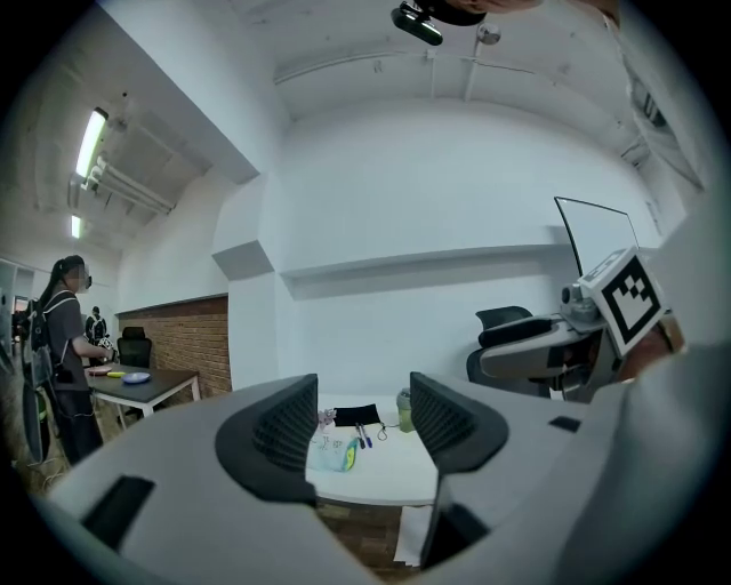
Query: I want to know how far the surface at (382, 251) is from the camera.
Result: 84.0 cm
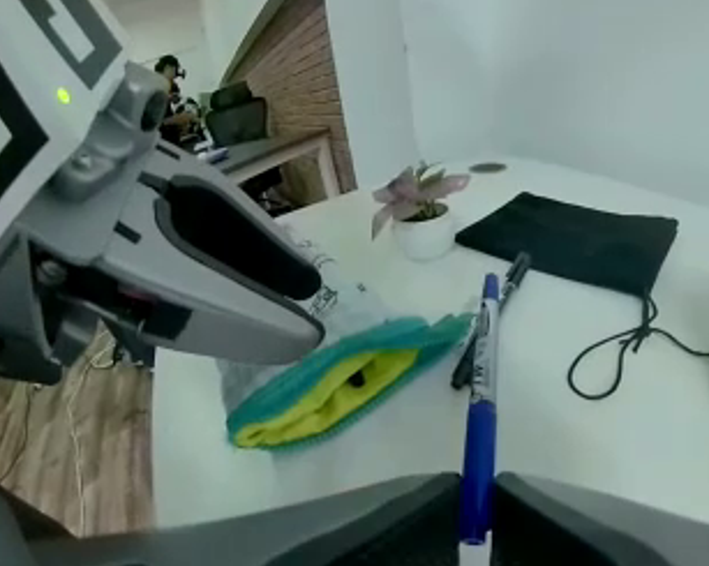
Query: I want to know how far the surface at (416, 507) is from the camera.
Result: 8.2 cm
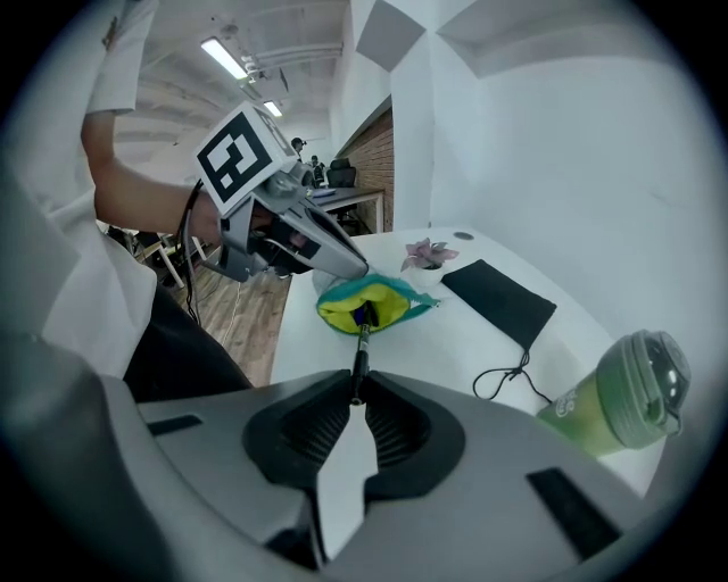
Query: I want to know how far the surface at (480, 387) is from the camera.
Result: 16.1 cm
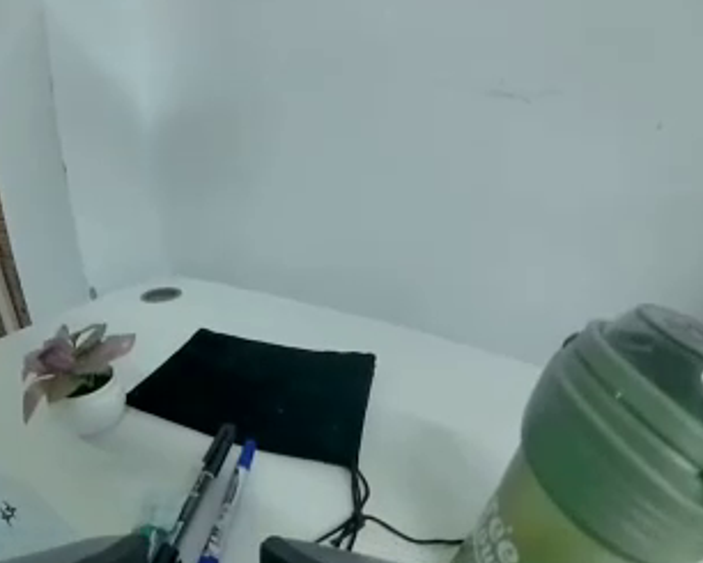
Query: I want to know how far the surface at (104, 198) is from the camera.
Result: 51.2 cm
